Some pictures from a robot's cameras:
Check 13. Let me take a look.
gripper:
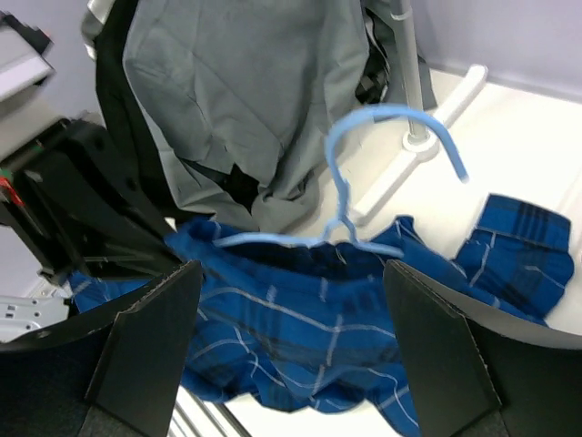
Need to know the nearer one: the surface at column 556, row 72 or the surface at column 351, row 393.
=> Should be the surface at column 351, row 393.
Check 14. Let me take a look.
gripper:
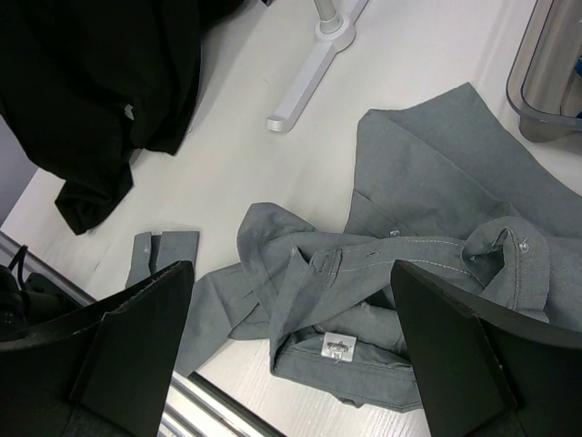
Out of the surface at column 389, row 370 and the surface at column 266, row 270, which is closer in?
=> The surface at column 389, row 370 is closer.
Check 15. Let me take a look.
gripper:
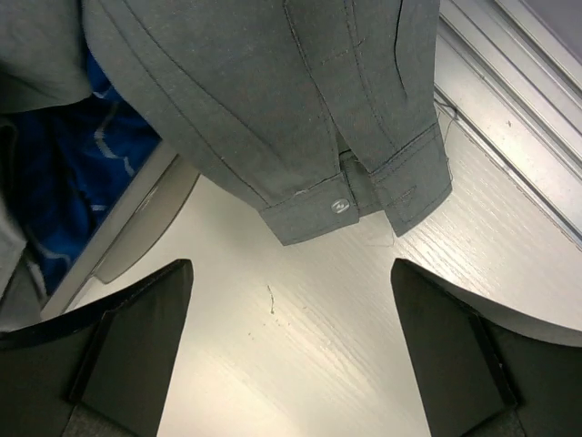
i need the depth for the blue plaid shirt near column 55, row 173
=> Approximately 0.174 m.
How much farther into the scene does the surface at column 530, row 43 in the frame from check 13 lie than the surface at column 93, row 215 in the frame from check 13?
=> That's about 0.349 m.
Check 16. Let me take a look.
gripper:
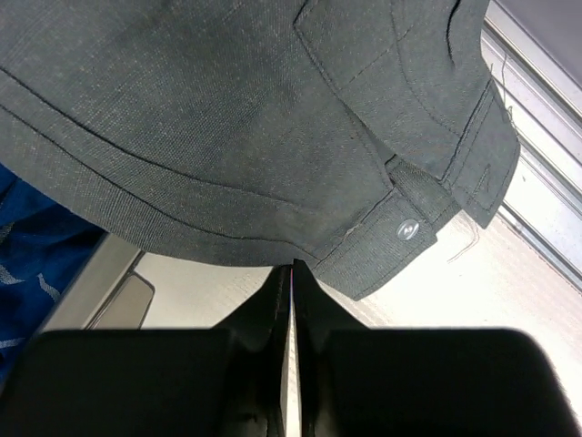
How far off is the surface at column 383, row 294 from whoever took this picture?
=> It's about 0.193 m away.
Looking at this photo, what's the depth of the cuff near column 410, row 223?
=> It's about 0.169 m away.
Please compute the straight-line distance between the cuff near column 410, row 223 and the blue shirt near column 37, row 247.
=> I get 0.152 m.
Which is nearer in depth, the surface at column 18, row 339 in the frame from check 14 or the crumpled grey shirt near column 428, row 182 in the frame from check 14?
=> The surface at column 18, row 339 in the frame from check 14 is closer.
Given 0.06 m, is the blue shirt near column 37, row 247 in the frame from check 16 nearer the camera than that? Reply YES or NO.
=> NO.
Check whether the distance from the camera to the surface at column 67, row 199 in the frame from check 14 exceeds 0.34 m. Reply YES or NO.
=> YES.
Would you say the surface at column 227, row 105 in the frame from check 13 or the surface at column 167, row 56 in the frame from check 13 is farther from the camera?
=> The surface at column 227, row 105 in the frame from check 13.
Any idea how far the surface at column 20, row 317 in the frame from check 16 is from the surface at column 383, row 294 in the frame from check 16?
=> roughly 0.162 m
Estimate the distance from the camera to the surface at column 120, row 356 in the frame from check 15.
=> I'd estimate 0.090 m.
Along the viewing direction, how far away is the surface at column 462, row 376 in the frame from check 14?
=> Close to 0.088 m.
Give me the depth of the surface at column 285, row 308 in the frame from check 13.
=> 0.200 m or so.
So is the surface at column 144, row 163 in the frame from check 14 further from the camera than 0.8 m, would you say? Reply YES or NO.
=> NO.
